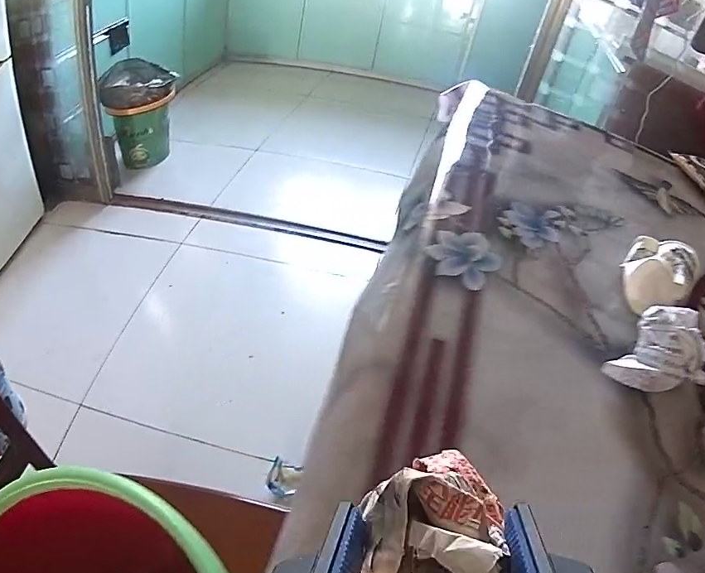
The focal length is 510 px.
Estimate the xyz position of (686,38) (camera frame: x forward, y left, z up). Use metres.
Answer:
(0.863, -0.690, 0.606)

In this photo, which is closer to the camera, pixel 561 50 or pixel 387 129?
pixel 561 50

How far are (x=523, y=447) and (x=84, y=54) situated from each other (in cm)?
158.1

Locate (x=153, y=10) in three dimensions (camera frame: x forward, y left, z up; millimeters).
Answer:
(1818, 868, 1201)

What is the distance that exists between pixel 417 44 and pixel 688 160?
6.811 ft

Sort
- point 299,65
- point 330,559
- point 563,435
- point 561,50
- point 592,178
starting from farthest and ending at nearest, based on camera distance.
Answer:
point 299,65, point 561,50, point 592,178, point 563,435, point 330,559

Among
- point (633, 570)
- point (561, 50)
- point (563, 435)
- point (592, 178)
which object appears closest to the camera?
point (633, 570)

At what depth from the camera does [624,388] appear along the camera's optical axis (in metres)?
0.307

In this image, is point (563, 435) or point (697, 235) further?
point (697, 235)

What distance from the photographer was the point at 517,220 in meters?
0.430

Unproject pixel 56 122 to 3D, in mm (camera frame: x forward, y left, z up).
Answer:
(1456, 1005, 601)

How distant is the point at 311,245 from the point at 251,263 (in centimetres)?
19.1

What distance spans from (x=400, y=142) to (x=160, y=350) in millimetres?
1305

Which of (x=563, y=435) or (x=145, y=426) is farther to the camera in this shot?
(x=145, y=426)

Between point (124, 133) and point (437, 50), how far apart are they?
1.521 metres

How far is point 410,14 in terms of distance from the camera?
2.273 metres

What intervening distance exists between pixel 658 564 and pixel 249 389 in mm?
1016

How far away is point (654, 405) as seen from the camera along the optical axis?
300 mm

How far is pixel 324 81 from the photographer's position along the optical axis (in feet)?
8.107

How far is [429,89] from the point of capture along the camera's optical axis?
2.520 metres

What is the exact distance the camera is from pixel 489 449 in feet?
0.868

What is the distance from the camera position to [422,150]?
6.626 feet

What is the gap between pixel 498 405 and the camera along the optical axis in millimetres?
288
